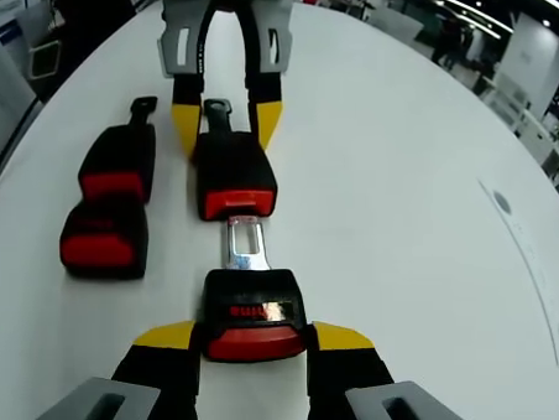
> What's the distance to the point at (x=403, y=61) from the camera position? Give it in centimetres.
Around 66.4 cm
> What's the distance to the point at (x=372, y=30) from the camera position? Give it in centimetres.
Around 99.4 cm
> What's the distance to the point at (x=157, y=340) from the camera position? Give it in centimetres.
Around 8.0 cm
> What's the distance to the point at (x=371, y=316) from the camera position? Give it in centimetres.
Around 15.6 cm
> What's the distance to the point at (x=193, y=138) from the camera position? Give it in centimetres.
Around 18.6 cm
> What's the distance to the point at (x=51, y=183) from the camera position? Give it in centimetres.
Around 15.8 cm
